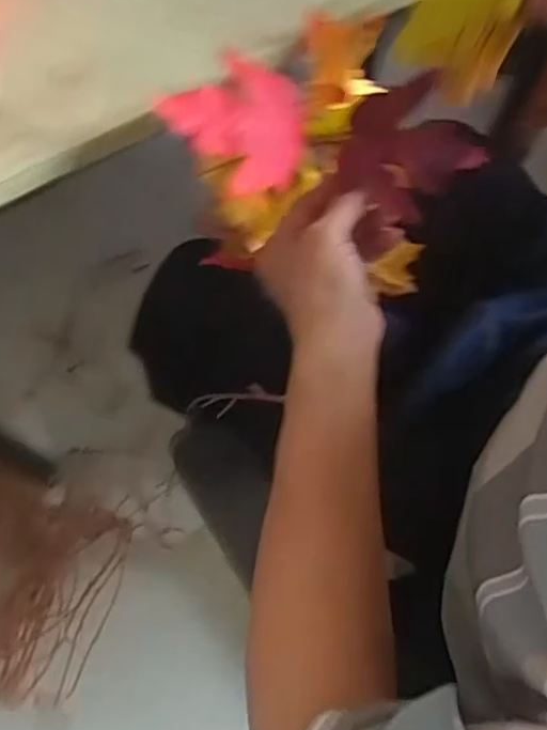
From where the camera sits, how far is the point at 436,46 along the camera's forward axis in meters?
0.39

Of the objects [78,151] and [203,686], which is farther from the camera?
[203,686]

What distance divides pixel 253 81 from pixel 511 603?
0.31 meters

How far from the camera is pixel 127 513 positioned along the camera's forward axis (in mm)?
1033

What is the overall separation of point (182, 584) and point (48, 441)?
13.28 inches

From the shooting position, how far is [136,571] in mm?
1016

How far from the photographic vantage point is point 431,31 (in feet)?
1.30

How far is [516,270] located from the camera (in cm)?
60.6

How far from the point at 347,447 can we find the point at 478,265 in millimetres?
315

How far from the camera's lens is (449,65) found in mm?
398

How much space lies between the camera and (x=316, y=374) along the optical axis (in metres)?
0.37

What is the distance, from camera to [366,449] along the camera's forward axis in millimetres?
372

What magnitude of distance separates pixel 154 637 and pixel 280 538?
2.390 ft

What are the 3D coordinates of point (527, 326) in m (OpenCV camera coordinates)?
(0.205, -0.031, 0.528)

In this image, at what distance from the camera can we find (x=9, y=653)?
3.129 feet

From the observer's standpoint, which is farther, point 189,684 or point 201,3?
point 189,684

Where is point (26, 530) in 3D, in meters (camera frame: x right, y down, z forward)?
(-0.358, 0.237, 1.022)

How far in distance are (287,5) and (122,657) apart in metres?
0.89

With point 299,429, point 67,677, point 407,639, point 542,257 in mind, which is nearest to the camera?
point 299,429

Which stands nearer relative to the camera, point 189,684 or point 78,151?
point 78,151

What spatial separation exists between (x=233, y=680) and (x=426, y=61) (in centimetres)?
89.7

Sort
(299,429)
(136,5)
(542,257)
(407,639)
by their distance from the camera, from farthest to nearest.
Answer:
(542,257)
(407,639)
(136,5)
(299,429)

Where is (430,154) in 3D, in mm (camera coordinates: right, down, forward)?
(99, -133, 406)
